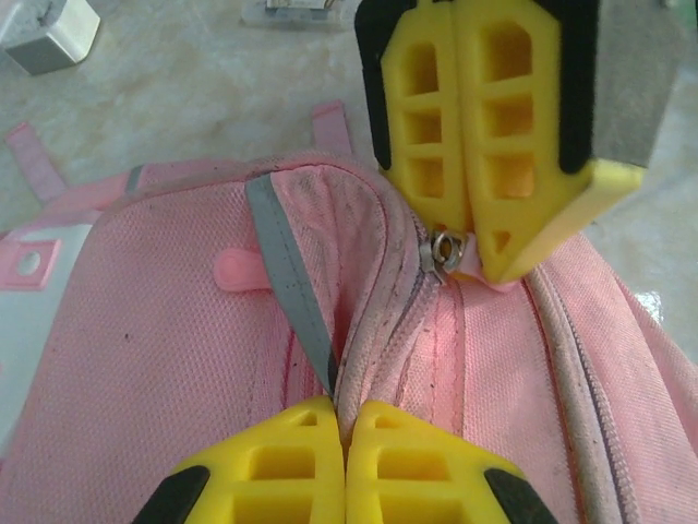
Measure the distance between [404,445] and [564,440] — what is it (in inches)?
1.82

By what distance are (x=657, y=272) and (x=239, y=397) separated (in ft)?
0.786

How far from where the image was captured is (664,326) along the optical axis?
8.87 inches

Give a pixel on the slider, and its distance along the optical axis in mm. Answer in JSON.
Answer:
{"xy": [441, 251], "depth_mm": 101}

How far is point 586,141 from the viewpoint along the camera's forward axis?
2.89 inches

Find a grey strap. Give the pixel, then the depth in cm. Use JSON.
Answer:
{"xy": [286, 257], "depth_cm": 11.3}

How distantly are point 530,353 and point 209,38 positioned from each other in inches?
18.14

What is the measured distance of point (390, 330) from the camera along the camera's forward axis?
92mm

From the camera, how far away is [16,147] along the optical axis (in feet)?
1.390

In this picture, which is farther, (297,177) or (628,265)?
(628,265)

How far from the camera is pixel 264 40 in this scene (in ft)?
1.375

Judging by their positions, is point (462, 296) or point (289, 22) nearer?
point (462, 296)

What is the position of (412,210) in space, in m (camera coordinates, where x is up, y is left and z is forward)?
(0.014, -0.018, 0.109)

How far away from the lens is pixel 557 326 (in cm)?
10.7

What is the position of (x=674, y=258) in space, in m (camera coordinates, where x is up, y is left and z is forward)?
(0.004, -0.189, 0.240)

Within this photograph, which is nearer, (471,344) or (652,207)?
(471,344)

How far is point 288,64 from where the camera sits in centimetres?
39.4

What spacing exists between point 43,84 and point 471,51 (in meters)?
0.549

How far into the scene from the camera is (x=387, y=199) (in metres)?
0.107
